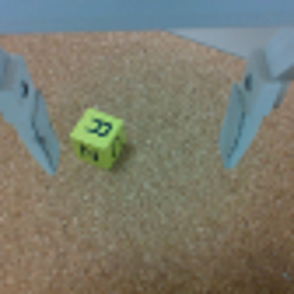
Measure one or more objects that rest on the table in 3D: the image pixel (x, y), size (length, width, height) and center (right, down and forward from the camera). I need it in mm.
1. yellow letter cube: [99, 138]; [36, 35, 35]; [-42, -5, 326] mm

